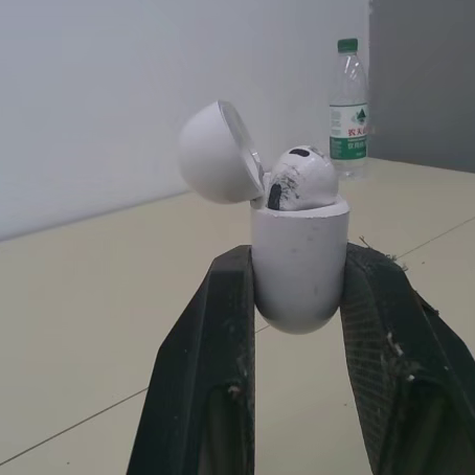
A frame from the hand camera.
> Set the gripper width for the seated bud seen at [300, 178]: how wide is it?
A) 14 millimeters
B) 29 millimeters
A
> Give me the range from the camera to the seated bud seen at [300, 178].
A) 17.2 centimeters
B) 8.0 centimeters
B
